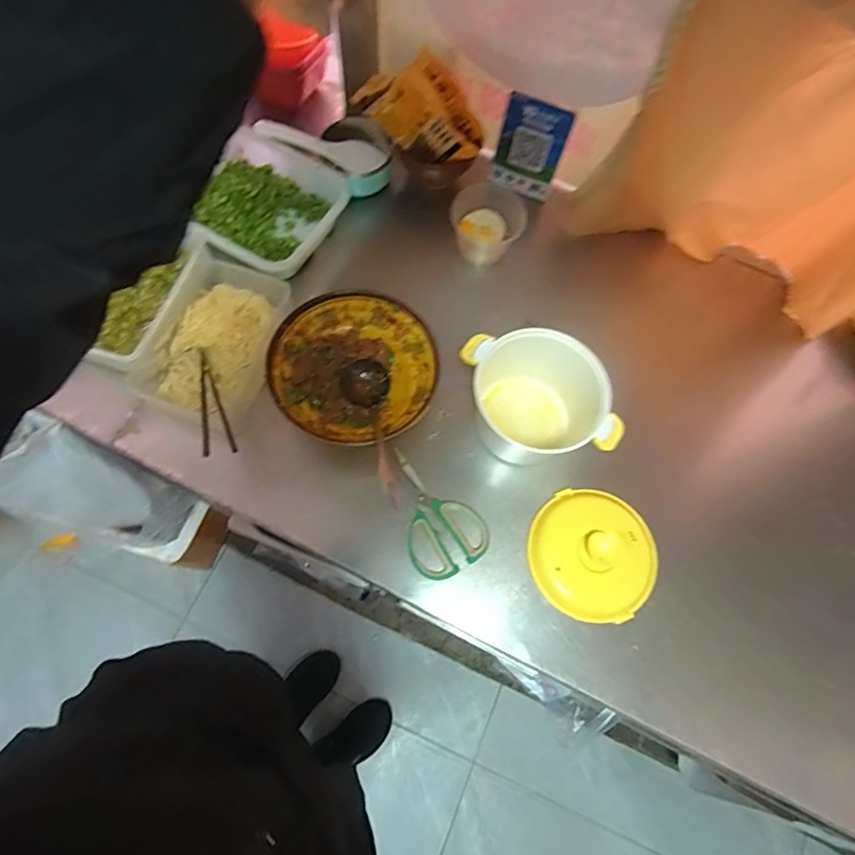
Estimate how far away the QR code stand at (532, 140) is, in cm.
87.4
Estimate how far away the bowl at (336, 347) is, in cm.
72.9
